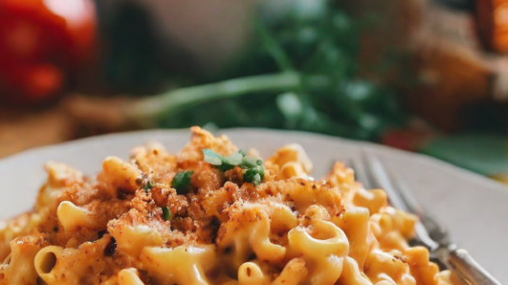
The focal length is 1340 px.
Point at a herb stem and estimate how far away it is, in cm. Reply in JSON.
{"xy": [183, 99], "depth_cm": 64.4}
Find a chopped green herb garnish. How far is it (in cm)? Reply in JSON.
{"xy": [237, 161], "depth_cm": 45.7}
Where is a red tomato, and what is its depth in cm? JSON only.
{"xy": [26, 27], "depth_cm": 72.3}
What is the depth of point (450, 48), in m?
0.64
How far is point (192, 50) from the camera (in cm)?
73.2
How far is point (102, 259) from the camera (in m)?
0.44
